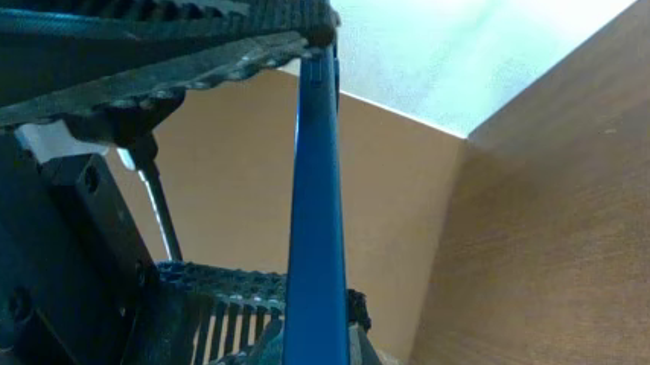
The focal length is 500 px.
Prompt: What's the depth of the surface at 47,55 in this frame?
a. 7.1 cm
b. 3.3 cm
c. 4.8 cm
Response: a.

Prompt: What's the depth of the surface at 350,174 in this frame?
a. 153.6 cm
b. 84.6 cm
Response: b.

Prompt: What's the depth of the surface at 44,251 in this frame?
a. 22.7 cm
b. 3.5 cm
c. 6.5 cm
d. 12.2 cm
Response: d.

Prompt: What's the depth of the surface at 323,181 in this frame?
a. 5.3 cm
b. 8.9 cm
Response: b.

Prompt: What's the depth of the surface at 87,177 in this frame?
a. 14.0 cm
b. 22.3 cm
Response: a.

